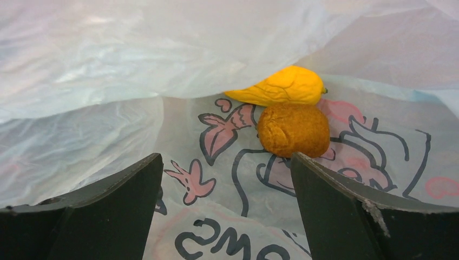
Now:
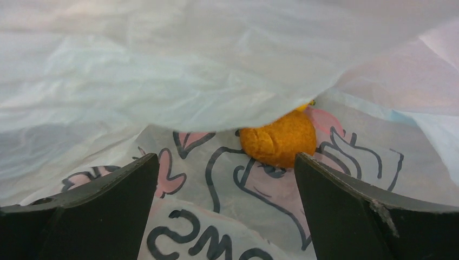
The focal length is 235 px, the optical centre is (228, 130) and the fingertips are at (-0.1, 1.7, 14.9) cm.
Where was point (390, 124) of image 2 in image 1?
[413, 105]
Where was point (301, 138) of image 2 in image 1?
[312, 127]
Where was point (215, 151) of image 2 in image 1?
[237, 154]
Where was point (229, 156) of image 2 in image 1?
[251, 156]
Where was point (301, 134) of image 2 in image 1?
[312, 123]
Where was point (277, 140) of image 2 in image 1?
[289, 132]
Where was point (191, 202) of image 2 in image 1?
[219, 203]
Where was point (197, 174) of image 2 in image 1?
[225, 176]
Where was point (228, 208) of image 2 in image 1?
[256, 204]
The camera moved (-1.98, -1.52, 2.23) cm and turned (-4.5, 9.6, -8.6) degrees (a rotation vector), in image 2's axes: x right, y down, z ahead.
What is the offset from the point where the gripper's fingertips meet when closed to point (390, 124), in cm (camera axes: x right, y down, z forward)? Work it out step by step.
In image 1: (413, 105)
Lens distortion: small
With the camera's turn undone = (413, 105) rotated by (4.5, -9.6, 8.6) degrees = (360, 112)
Shift in x = 360 − 390 = -30 px
Pixels from centre = 360 − 228 = 132 px
Depth = (focal length × move right − pixels from centre × move ahead) / shift = (235 × (-1.98) − 132 × 2.23) / (-30) = (-465.3 − 294.36) / (-30) = -759.66 / (-30) = 25.3 cm
Right of the camera ≈ 17.7 cm
Down from the camera ≈ -0.7 cm
Offset = (right, down, depth) − fingertips = (17.7, -0.7, 25.3) − (-0.1, 1.7, 14.9) = (17.8, -2.4, 10.4) cm
Between the fingers? no
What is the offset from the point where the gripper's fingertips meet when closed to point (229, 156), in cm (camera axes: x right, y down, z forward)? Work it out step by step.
In image 1: (251, 156)
Lens distortion: small
With the camera's turn undone = (251, 156) rotated by (4.5, -9.6, 8.6) degrees = (209, 138)
Shift in x = 209 − 229 = -20 px
Pixels from centre = 209 − 228 = -19 px
Depth = (focal length × move right − pixels from centre × move ahead) / shift = (235 × (-1.98) − (-19) × 2.23) / (-20) = (-465.3 − (-42.37)) / (-20) = -422.93 / (-20) = 21.1 cm
Right of the camera = (x − centre x) × depth / focal length = (229 − 228) × 21.1 / 235 = 0.1 cm
Down from the camera = (y − centre y) × depth / focal length = (156 − 130) × 21.1 / 235 = 2.3 cm
Offset = (right, down, depth) − fingertips = (0.1, 2.3, 21.1) − (-0.1, 1.7, 14.9) = (0.2, 0.6, 6.2) cm
Between the fingers? no
